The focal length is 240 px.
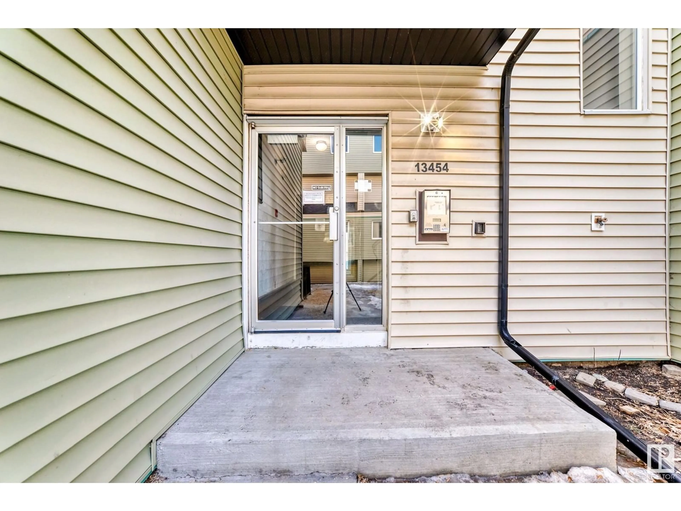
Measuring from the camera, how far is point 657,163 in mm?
2336

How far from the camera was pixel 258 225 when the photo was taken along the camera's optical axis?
8.00 feet

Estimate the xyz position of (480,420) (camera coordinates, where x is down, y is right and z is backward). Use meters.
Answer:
(0.93, 0.79, -1.34)

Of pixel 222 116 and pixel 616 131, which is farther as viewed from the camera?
pixel 616 131

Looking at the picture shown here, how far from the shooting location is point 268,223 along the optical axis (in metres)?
2.48

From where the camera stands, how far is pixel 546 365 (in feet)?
6.96

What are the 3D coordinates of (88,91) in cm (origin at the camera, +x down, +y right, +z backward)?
(-66, -101, -95)

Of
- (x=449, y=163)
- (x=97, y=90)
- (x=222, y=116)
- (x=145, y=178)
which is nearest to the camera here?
(x=97, y=90)

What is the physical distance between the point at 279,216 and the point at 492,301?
2.32 m

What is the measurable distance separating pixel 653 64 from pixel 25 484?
5142 mm

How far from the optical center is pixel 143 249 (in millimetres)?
1205

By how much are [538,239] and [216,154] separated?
3052 mm

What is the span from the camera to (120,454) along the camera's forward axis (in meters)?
1.06

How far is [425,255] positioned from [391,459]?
164cm

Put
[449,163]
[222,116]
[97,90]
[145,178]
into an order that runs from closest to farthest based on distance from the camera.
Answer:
[97,90], [145,178], [222,116], [449,163]

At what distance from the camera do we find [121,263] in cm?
108

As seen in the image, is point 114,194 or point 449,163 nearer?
point 114,194

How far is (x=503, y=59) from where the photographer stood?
2.32 m

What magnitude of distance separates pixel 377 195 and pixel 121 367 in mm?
2235

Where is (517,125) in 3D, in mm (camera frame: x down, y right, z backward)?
(-1279, 1742, -2340)

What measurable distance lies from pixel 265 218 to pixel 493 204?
230cm

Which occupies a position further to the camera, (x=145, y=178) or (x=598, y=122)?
(x=598, y=122)

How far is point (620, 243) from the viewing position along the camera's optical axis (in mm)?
2354
